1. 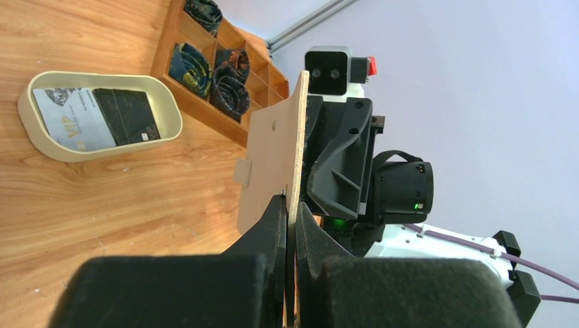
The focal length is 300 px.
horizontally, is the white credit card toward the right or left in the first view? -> left
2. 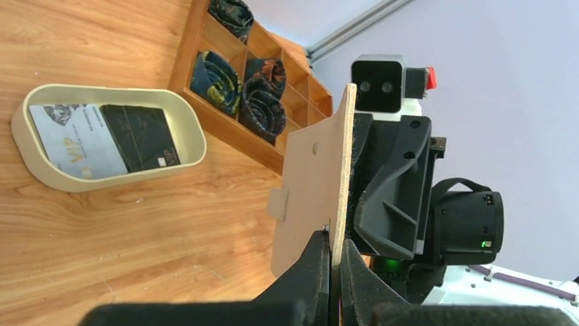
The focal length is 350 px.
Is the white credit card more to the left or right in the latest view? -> left
